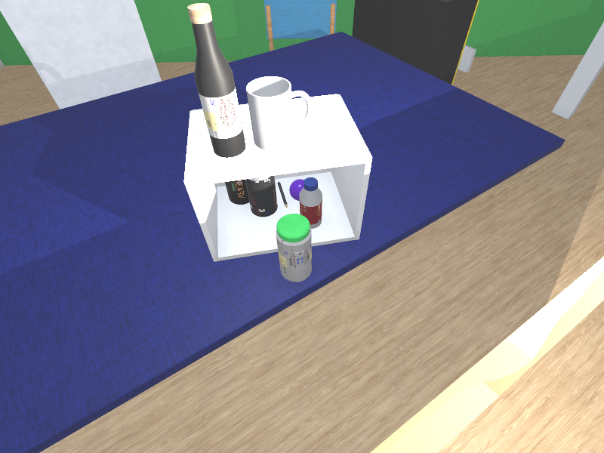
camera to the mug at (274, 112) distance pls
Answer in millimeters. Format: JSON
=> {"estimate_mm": 568}
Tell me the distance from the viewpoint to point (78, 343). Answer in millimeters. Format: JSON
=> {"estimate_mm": 629}
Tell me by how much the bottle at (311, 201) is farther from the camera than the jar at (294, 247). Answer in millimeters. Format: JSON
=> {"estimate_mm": 112}
